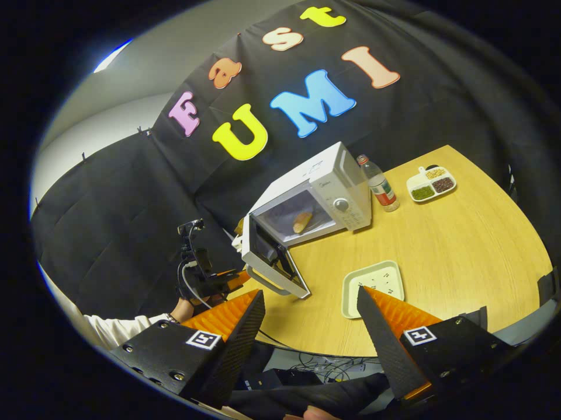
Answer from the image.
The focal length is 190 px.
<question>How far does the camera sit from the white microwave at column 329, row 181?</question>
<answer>48.4 centimeters</answer>
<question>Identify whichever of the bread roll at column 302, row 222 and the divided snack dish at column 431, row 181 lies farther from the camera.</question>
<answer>The bread roll</answer>
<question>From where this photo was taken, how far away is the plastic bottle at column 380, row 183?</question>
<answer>47.9 centimeters</answer>
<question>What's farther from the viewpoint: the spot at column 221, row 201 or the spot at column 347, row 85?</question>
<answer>The spot at column 221, row 201</answer>
